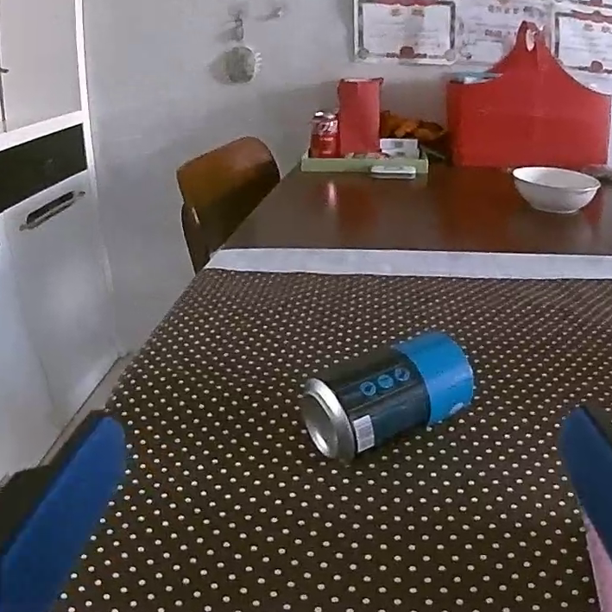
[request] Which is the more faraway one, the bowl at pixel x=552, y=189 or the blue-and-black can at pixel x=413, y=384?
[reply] bowl
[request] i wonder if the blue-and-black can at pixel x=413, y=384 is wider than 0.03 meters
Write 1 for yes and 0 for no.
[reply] 1
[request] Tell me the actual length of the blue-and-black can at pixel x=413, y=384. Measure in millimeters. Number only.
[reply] 127
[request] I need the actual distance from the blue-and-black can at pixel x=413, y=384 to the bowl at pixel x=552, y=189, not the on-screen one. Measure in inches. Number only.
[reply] 26.3
